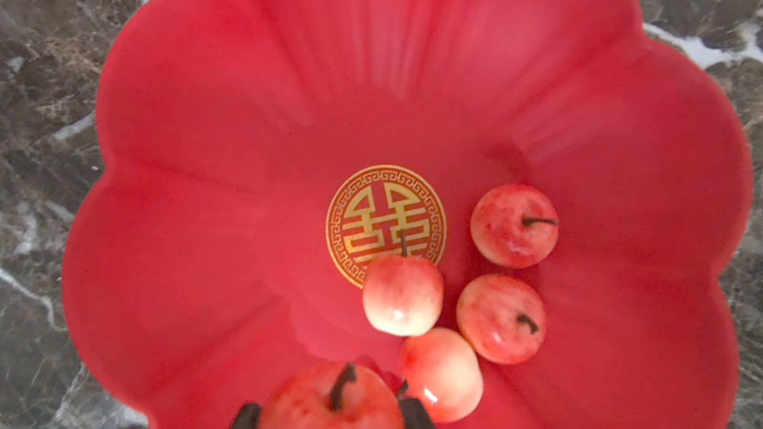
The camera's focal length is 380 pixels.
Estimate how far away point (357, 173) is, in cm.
19.2
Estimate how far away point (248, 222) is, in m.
0.189
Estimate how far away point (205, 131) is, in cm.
17.2
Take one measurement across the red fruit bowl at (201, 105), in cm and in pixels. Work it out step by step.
Real size ≈ 23.5 cm
Edge pixels: (101, 178), (737, 246)
Size in the image = √((737 - 101)² + (246 - 178)²) = 640 px
